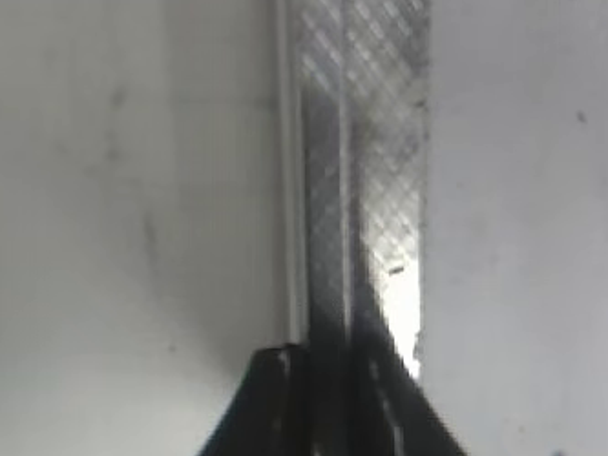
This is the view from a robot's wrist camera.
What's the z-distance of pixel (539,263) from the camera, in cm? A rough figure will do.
12 cm

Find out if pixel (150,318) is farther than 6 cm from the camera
Yep

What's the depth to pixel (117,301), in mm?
122 mm

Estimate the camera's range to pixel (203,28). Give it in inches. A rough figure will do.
4 in

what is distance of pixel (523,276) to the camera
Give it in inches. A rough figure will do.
5 in

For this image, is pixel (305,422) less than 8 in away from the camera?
Yep

